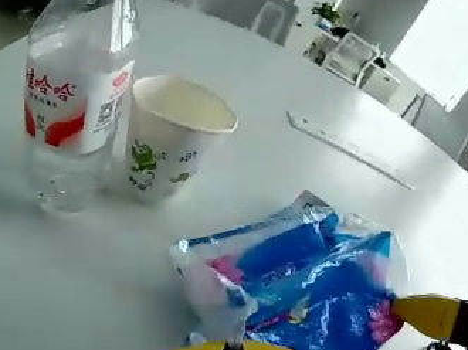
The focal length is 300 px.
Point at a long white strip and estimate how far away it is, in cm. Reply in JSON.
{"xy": [346, 149], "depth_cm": 47.3}
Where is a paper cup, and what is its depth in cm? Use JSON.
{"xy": [166, 139], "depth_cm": 17.4}
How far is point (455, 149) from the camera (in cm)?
133.7
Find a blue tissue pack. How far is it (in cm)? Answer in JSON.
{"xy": [304, 281], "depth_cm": 13.9}
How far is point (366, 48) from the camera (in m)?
2.722
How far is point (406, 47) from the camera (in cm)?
342.2
